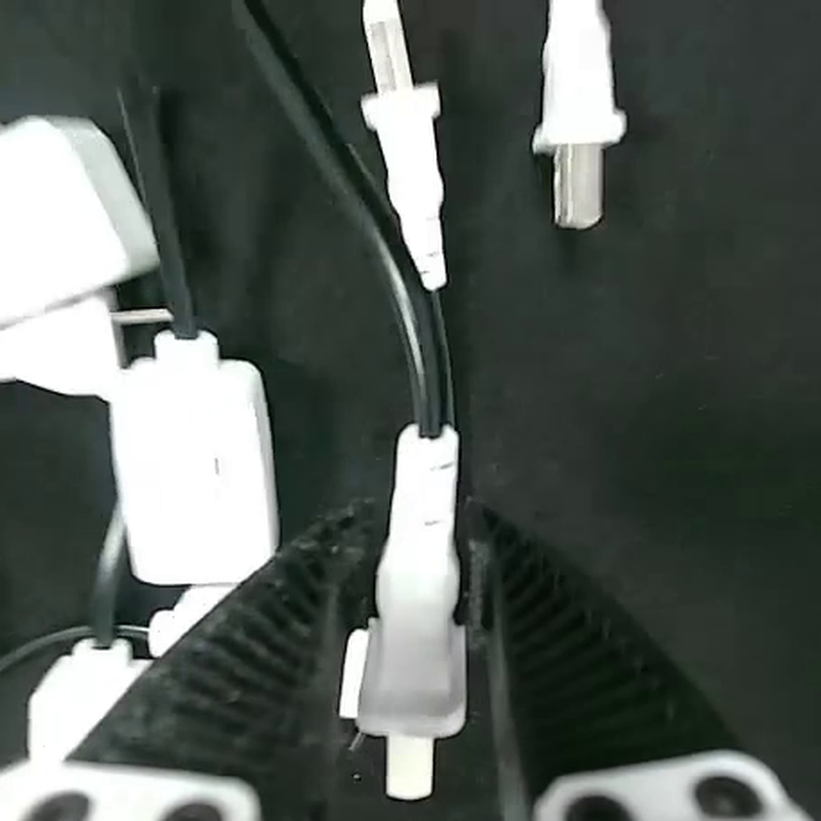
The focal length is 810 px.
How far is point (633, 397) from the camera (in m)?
0.19
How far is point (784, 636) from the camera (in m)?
0.22
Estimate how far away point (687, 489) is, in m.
0.20
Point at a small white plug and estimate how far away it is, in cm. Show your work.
Position in the image: (87, 681)
Edge pixels: (27, 748), (123, 641)
Size in pixels = √((123 - 27)² + (748 - 641)²) = 144 px
True size ≈ 3.4 cm
Depth = focal length × true size / size in pixels = 810 × 3.4 / 144 = 19.1 cm
